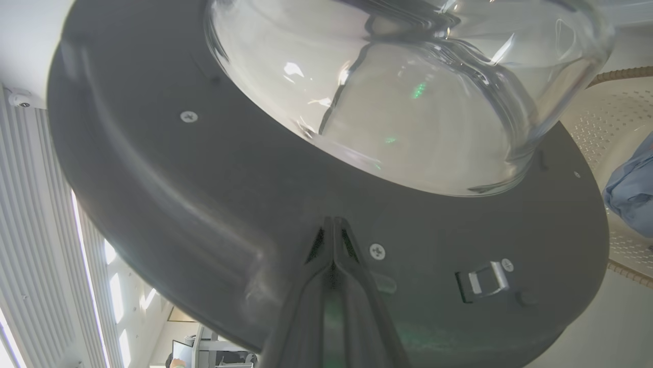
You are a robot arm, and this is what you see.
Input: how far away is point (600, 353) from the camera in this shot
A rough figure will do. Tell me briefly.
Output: Approximately 351 millimeters.
